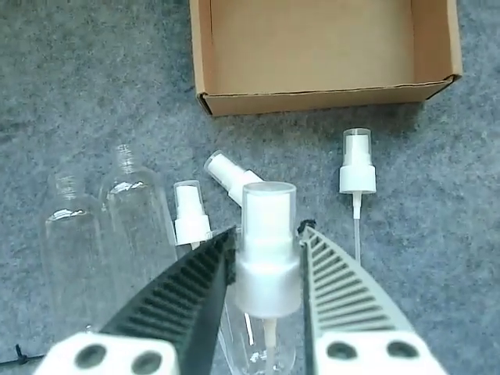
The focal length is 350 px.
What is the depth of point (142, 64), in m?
0.257
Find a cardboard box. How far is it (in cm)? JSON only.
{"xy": [268, 55], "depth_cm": 24.9}
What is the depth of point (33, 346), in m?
0.244
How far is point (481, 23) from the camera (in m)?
0.242
